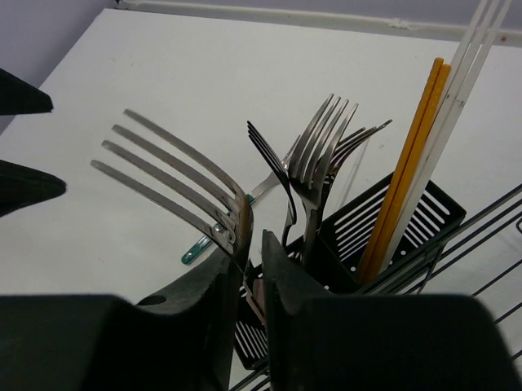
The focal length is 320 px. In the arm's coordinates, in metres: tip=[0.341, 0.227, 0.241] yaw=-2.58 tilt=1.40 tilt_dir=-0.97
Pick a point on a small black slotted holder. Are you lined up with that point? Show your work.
Small black slotted holder: at (341, 240)
Spot straight below the gripper: (308, 318)
Gap right in the image: about 0.042 m
Gap up in the image: about 0.036 m
Image right, in the arm's axes = (cos(yaw), sin(yaw)) = (cos(-2.58), sin(-2.58)) = (-0.846, -0.533)
Image up, in the arm's axes = (-sin(yaw), cos(yaw)) = (0.533, -0.846)
Move = gap right * image right + gap up * image up = 0.042 * (-0.846, -0.533) + 0.036 * (0.533, -0.846) = (-0.016, -0.053) m
New position = tip + move = (0.341, 0.227) + (-0.016, -0.053) = (0.325, 0.174) m
Distance to move = sqrt((-0.016)^2 + (-0.053)^2) = 0.055 m
Lined up (within 0.02 m)? 0.055 >= 0.02, so no
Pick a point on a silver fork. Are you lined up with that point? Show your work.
Silver fork: at (307, 173)
Spot straight below the gripper: (308, 318)
Gap right in the image: about 0.028 m
Gap up in the image: about 0.033 m
Image right, in the arm's axes = (cos(yaw), sin(yaw)) = (cos(-2.58), sin(-2.58)) = (-0.846, -0.533)
Image up, in the arm's axes = (-sin(yaw), cos(yaw)) = (0.533, -0.846)
Move = gap right * image right + gap up * image up = 0.028 * (-0.846, -0.533) + 0.033 * (0.533, -0.846) = (-0.006, -0.043) m
New position = tip + move = (0.341, 0.227) + (-0.006, -0.043) = (0.335, 0.184) m
Distance to move = sqrt((-0.006)^2 + (-0.043)^2) = 0.043 m
Lined up (within 0.02 m)? 0.043 >= 0.02, so no
